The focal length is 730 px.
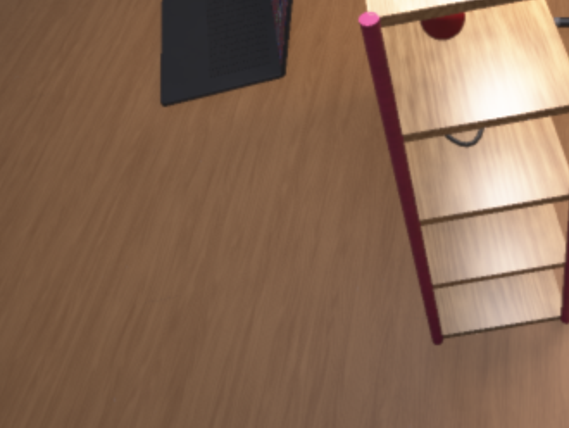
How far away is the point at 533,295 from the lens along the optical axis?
933 mm

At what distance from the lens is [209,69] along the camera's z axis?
4.337 ft

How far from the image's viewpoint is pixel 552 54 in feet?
2.034

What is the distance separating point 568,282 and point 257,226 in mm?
471

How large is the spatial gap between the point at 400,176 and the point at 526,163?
0.533 ft

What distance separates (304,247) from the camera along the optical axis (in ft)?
3.535

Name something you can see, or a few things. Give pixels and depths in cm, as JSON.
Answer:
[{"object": "laptop", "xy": [230, 23], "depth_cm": 138.1}]

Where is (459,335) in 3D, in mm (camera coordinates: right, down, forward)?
(225, 154, 942)

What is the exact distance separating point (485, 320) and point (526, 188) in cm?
27.6

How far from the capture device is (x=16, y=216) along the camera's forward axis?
1.253m

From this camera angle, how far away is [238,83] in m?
1.284

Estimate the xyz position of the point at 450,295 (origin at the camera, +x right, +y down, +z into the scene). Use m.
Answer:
(0.220, 0.107, 0.964)

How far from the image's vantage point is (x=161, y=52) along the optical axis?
138.2 cm

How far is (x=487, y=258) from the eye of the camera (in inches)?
32.67
